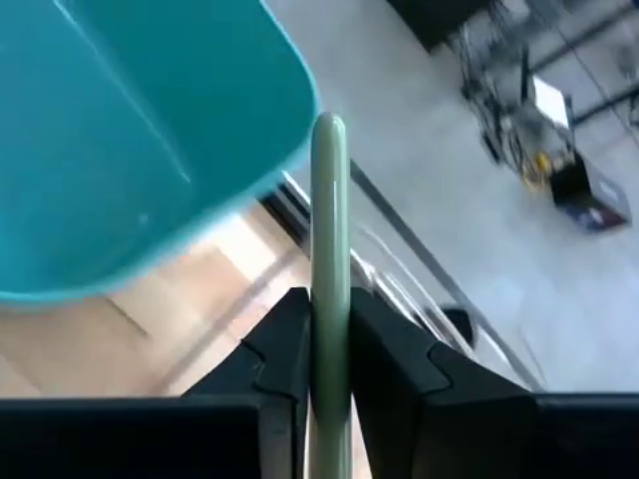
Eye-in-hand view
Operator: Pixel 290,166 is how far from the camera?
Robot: about 0.25 meters
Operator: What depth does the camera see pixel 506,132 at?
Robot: about 2.53 meters
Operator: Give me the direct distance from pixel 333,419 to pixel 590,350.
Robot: about 2.69 meters
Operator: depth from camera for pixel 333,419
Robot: about 0.09 meters
